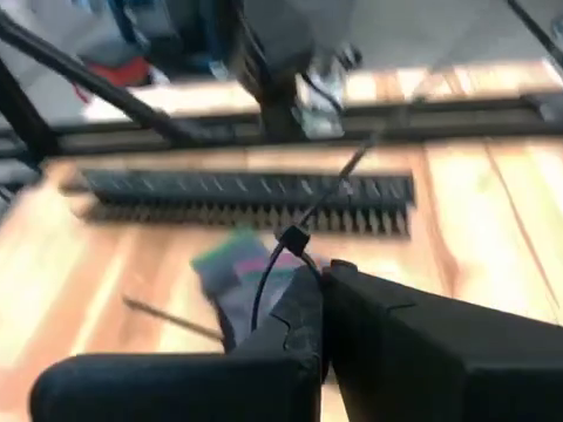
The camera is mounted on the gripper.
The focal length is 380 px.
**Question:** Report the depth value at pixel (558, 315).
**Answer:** It's about 31.9 cm away.

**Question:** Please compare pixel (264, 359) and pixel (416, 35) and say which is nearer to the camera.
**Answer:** Pixel (264, 359) is closest.

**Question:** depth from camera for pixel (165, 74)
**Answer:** The depth is 248.9 cm.

